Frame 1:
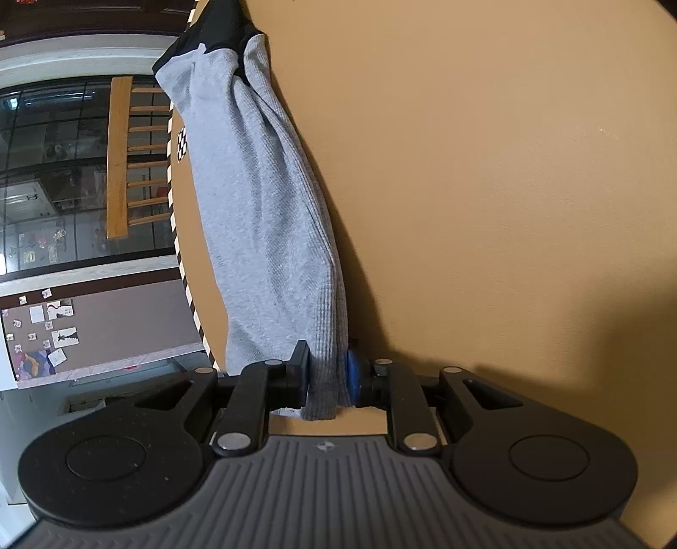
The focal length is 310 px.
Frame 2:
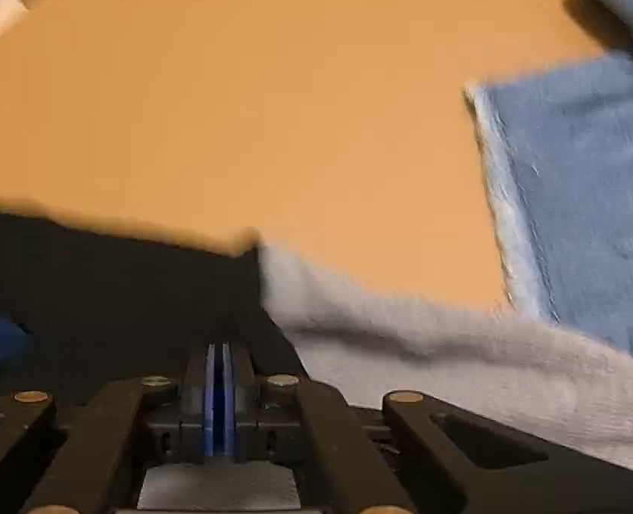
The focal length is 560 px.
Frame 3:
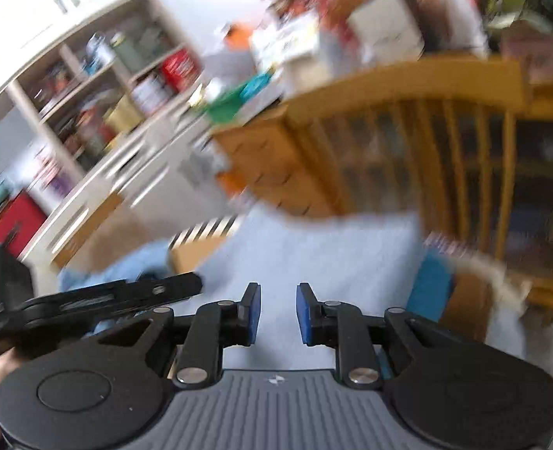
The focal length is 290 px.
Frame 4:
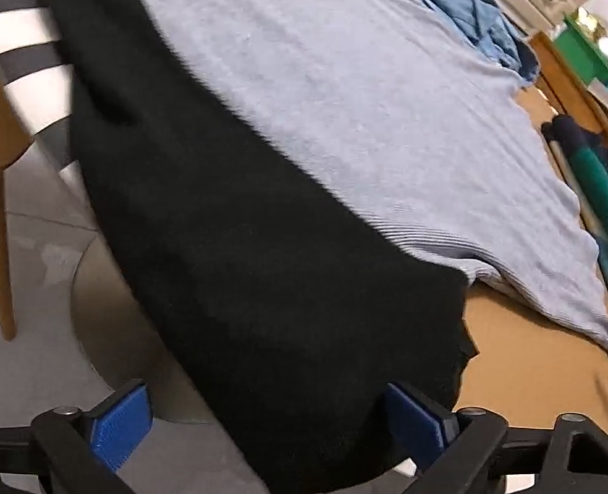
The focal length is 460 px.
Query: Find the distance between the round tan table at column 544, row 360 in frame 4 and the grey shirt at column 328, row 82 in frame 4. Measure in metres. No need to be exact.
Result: roughly 0.21 metres
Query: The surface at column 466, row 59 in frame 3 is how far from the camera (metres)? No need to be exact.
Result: About 0.27 metres.
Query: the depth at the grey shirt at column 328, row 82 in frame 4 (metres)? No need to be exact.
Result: Looks like 0.26 metres.
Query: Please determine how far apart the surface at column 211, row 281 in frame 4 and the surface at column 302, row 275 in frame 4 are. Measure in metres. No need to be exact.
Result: ~0.03 metres
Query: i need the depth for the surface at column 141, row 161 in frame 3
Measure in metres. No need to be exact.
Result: Looks like 1.25 metres.
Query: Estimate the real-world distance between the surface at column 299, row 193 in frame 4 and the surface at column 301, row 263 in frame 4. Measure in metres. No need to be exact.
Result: 0.03 metres or so.
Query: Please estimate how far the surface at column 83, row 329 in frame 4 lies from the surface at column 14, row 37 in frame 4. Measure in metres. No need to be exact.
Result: Approximately 0.78 metres.
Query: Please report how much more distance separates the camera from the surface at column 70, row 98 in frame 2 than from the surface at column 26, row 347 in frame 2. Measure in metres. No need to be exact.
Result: Around 0.07 metres, I think.
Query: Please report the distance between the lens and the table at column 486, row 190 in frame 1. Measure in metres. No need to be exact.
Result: Maybe 0.12 metres.
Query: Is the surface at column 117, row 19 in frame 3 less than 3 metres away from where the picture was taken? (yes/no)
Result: Yes.
